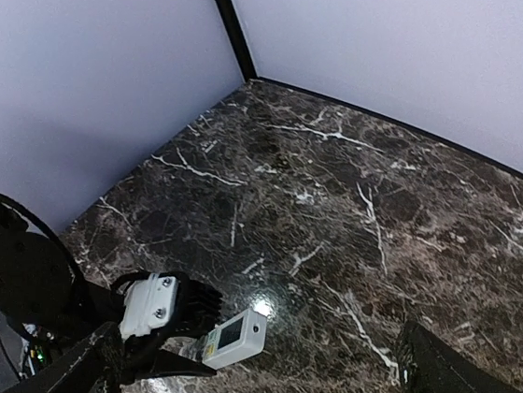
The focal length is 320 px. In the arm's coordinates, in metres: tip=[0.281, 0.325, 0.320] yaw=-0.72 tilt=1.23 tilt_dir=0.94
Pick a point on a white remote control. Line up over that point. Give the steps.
White remote control: pixel (228, 344)
Going straight down, the gripper lands: below the image
Error right in the image ≈ -0.067 m
Error up in the image ≈ 0.044 m
Image right, in the arm's axes = (cos(yaw), sin(yaw)) = (cos(-0.72), sin(-0.72)) = (0.752, -0.659)
Image up, in the arm's axes = (-sin(yaw), cos(yaw)) = (0.659, 0.752)
Move = error right × image right + error up × image up = -0.067 × (0.752, -0.659) + 0.044 × (0.659, 0.752) = (-0.021, 0.077) m
Goal = tip + move = (0.281, 0.325) + (-0.021, 0.077) = (0.260, 0.402) m
Length of the move = √((-0.021)² + 0.077²) = 0.080 m
Lined up to begin with (within 0.02 m)? 0.080 ≥ 0.02, so no
